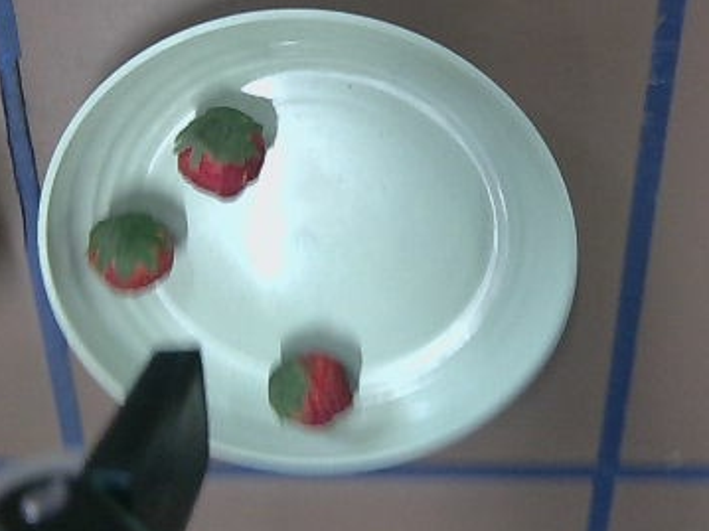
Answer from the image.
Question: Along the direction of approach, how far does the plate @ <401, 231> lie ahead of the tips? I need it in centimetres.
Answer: 19.5

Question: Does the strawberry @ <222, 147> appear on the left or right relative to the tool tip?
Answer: left

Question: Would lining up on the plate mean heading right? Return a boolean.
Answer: false

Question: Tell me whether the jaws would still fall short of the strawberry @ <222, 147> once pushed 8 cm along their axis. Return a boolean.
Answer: true

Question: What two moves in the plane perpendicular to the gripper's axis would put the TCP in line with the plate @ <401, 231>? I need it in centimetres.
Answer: 2.1 left / 3.8 down

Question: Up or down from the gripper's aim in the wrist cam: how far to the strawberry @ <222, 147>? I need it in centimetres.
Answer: 0.3 up

